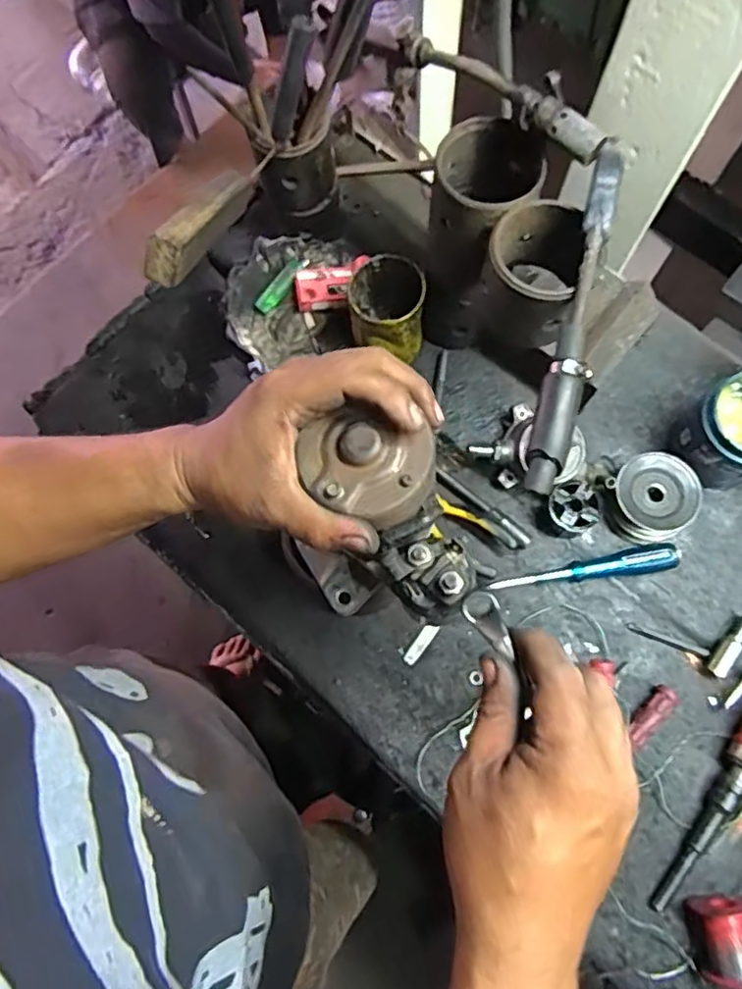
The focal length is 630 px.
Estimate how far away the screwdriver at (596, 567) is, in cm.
64.4
